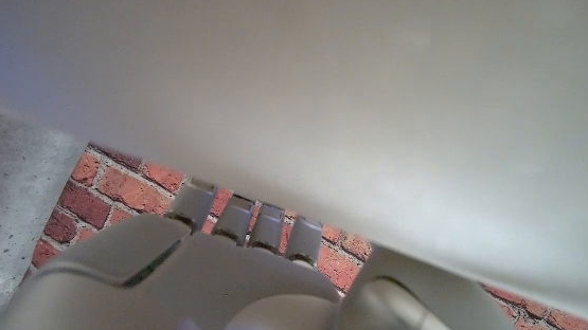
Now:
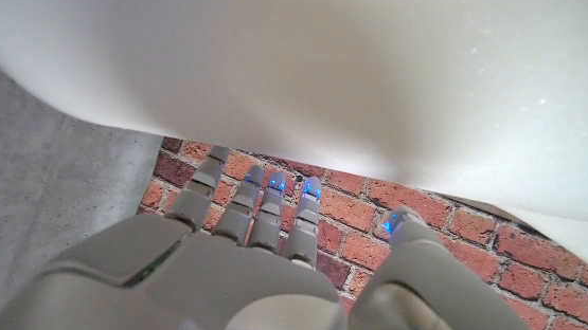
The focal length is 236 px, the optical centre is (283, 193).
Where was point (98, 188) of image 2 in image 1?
[10, 152]
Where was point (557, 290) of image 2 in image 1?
[524, 326]
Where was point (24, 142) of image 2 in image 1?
out of view
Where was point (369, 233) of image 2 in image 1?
[337, 244]
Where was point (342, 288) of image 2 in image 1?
hidden
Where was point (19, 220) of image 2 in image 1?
out of view
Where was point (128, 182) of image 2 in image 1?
[60, 149]
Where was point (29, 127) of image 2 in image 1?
out of view
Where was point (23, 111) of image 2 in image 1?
out of view
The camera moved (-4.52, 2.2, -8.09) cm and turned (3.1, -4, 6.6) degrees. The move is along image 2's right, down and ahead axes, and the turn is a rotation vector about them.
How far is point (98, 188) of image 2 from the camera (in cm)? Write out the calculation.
Match in image 1: (10, 152)
Lens distortion: small
Corrected for the turn = (10, 152) rotated by (-3.1, 4, -6.6) degrees = (45, 196)
Shift in x = 45 − 98 = -53 px
Pixels from centre = 45 − 283 = -238 px
Depth = (focal length × move right − pixels from centre × move ahead) ÷ shift = (236 × (-4.52) − (-238) × (-8.09)) ÷ (-53) = (-1066.72 − 1925.42) ÷ (-53) = -2992.14 ÷ (-53) = 56.5 cm
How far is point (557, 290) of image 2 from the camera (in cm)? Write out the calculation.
Match in image 1: (524, 326)
Lens distortion: small, but non-square pixels can throw off triangulation
Estimated depth ≈ 51.5 cm
